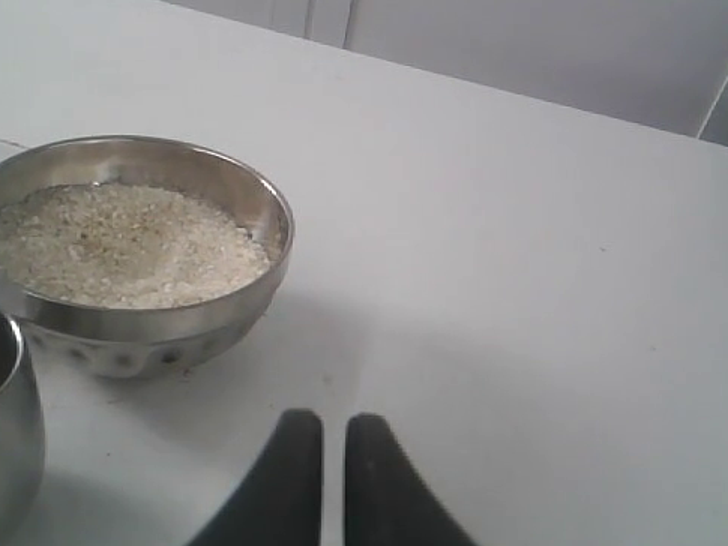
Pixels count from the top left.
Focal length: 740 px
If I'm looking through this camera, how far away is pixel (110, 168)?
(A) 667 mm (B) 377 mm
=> B
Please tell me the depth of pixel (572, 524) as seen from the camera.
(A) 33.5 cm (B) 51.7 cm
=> A
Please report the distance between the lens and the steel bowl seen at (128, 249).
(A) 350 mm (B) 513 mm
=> A
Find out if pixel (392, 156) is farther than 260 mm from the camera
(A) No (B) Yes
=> B
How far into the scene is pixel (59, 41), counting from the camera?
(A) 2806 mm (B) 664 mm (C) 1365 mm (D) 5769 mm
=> B
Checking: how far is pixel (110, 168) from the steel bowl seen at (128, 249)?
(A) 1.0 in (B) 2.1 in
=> B
